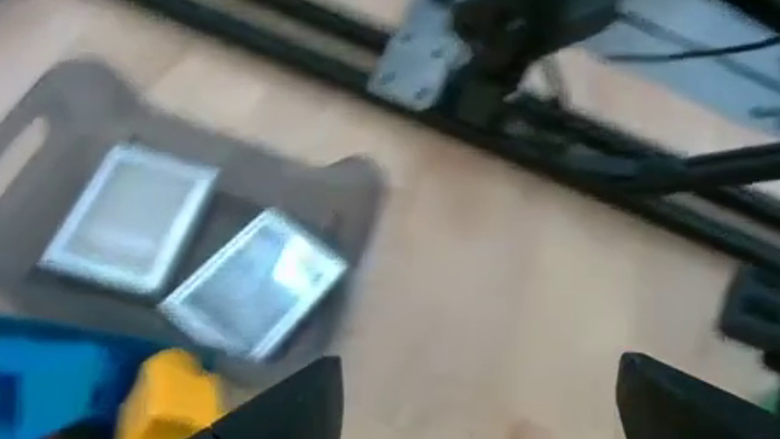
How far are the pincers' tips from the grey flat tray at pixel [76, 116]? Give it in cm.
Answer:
Around 32.9 centimetres
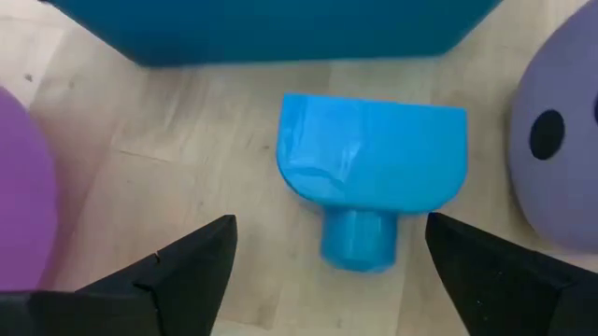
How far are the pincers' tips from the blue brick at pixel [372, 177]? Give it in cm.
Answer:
Around 2.7 centimetres
